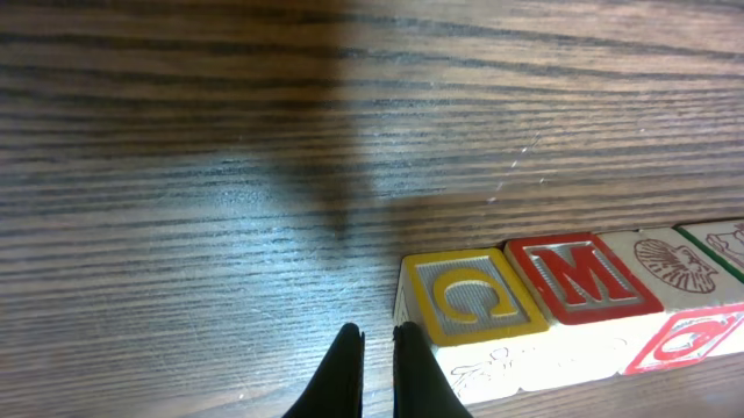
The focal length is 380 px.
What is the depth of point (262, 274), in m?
0.100
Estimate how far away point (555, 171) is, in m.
0.097
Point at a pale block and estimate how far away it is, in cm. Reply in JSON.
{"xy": [699, 292], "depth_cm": 9.8}
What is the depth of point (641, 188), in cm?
10.7
